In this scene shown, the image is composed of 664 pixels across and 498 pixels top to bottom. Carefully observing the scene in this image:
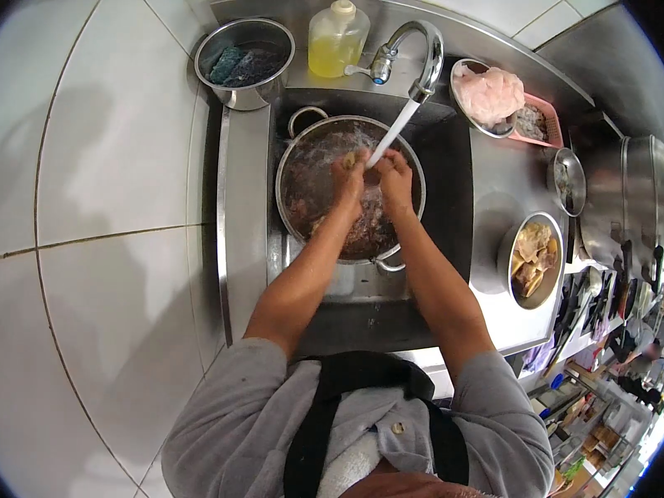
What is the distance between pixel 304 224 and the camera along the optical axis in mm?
604

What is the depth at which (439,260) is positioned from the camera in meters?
0.363

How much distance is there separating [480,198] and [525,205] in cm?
16.1

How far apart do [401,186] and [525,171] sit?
379 millimetres

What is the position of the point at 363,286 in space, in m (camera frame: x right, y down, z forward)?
(0.098, 0.114, 0.777)

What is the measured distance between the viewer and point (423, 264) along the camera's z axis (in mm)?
363

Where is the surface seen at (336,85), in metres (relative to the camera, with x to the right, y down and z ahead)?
(0.012, -0.330, 0.439)

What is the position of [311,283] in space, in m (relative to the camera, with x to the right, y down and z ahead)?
(-0.032, 0.052, 0.390)

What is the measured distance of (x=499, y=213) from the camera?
1.545ft

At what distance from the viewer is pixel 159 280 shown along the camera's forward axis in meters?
0.294

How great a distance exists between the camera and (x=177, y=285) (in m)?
0.349

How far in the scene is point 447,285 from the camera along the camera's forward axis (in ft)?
1.107

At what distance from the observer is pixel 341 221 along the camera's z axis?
0.421m

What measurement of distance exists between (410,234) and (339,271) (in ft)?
1.280

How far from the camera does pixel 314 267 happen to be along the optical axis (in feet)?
1.295

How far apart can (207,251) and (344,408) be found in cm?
40.6
